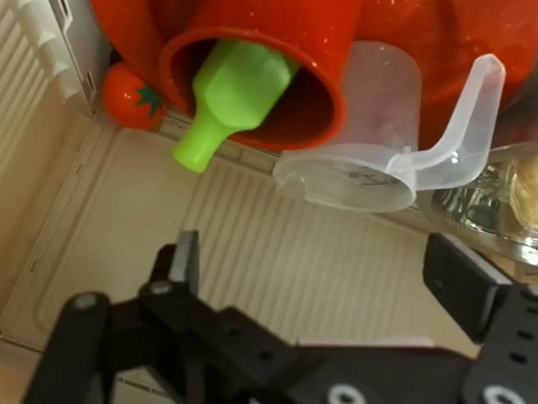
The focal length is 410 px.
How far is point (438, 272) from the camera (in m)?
0.150
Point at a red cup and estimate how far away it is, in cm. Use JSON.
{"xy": [291, 28], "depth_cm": 15.4}
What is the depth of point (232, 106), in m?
0.199
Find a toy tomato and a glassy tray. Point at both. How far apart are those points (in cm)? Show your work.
Toy tomato: pixel (133, 97), depth ≈ 34.1 cm
Glassy tray: pixel (523, 202), depth ≈ 23.4 cm
Gap in the image plane ≈ 26.2 cm
Depth gap = 34.1 - 23.4 = 10.7 cm
Distance = √(gap in the image plane² + depth gap²) = √(26.2² + 10.7²) = 28.3 cm
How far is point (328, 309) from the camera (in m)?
0.372
